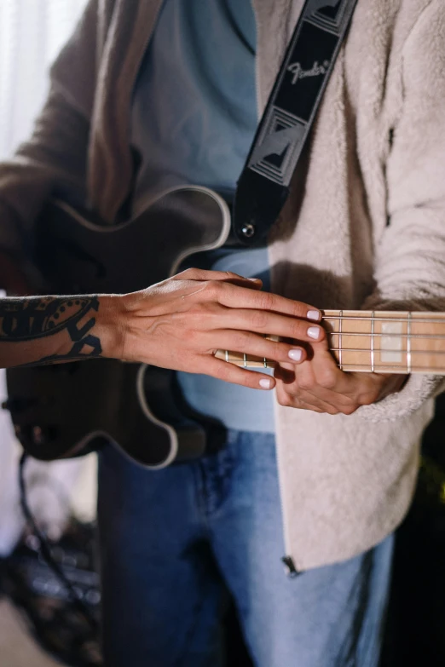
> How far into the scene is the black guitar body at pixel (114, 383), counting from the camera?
68.5 cm
